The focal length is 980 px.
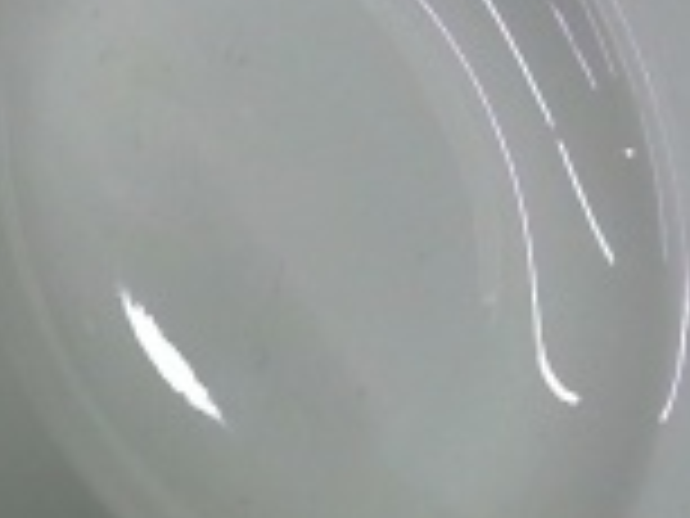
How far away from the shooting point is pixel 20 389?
0.107 metres

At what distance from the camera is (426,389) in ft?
0.589

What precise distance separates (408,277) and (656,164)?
0.207 ft

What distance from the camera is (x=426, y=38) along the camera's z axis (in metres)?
0.202

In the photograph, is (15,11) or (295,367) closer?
(15,11)

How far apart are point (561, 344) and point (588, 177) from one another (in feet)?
0.118

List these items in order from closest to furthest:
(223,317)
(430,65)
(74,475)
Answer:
(74,475) → (223,317) → (430,65)

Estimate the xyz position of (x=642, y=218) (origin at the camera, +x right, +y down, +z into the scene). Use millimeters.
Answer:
(58, -7, 214)

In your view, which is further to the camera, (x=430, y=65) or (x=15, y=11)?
(x=430, y=65)

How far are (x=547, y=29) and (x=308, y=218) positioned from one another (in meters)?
0.071

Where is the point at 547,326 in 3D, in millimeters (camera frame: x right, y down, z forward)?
(38, 14, 200)

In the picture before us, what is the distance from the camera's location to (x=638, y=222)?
213 millimetres

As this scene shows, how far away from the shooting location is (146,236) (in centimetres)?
14.9

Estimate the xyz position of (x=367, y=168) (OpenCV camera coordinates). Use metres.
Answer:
(0.003, -0.016, 0.186)

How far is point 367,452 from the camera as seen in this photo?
16.7 cm

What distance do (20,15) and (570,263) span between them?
4.69 inches

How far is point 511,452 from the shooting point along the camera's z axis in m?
0.182

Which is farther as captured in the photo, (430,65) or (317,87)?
(430,65)

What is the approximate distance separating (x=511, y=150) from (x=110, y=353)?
10.2 centimetres

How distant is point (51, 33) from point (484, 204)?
9.4 cm

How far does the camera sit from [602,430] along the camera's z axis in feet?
0.631

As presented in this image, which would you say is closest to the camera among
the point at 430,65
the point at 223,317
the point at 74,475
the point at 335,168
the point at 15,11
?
the point at 74,475

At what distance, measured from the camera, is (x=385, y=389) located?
6.88 inches
